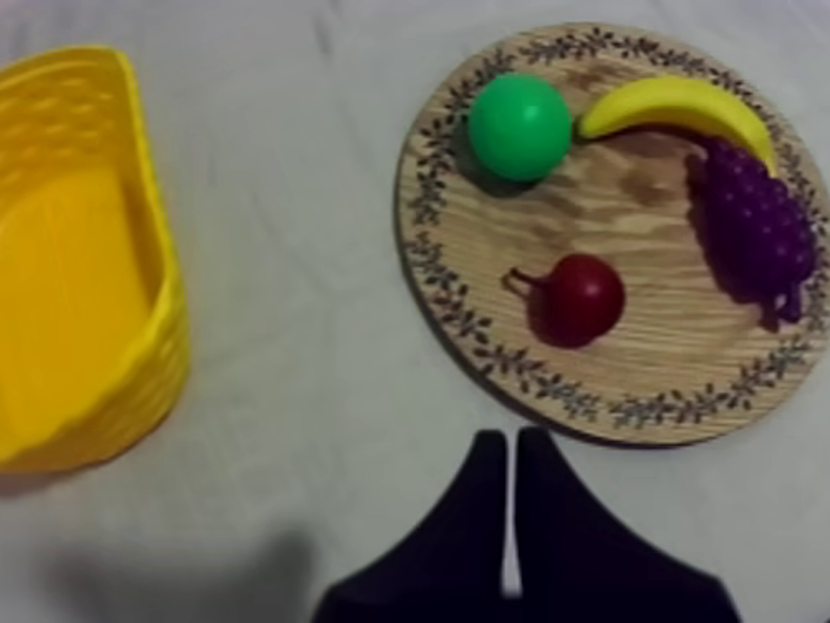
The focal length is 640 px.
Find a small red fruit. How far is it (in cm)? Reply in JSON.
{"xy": [582, 299], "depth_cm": 35.6}
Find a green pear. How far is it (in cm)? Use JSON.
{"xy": [519, 126], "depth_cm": 37.2}
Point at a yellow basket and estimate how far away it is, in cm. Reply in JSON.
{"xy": [53, 315], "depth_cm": 34.6}
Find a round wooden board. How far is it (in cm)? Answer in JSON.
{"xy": [651, 357], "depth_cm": 39.2}
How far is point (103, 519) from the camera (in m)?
0.32
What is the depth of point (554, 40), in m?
0.46
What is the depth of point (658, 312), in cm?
40.6
